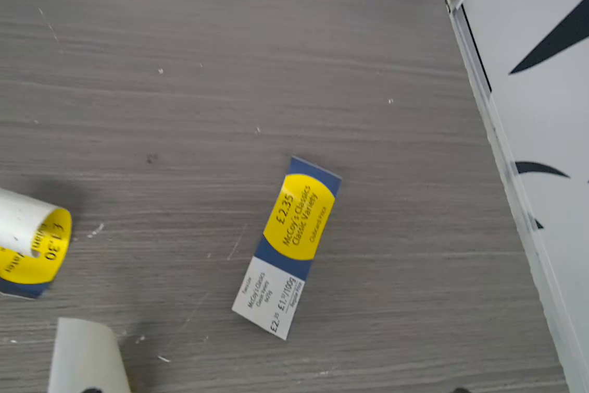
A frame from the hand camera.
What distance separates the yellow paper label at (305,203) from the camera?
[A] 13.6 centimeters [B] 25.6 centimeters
B
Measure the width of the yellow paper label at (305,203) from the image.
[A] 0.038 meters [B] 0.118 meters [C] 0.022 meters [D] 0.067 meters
A
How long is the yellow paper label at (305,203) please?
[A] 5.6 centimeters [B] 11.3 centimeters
A
